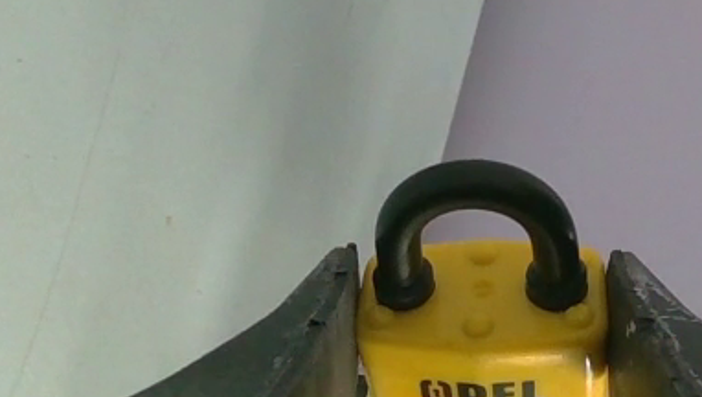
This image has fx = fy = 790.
Q: Range to the yellow padlock at pixel [486, 368]? Round it.
A: 5 in.
Q: Range to the spot at [109, 17]? Round it.
A: 15 in.
Q: Range to the spot at [204, 271]? Round it.
A: 19 in.
Q: Range to the spot at [35, 337]? Round it.
A: 15 in.
Q: Range to the spot at [644, 151]? Round it.
A: 30 in.
Q: Range to the spot at [179, 107]? Round it.
A: 17 in.
Q: From the viewpoint of this shot, is the spot at [673, 263] under 10 in away? Answer yes or no.
A: No.
Q: distance from camera to the spot at [677, 324]? Round it.
A: 4 in.
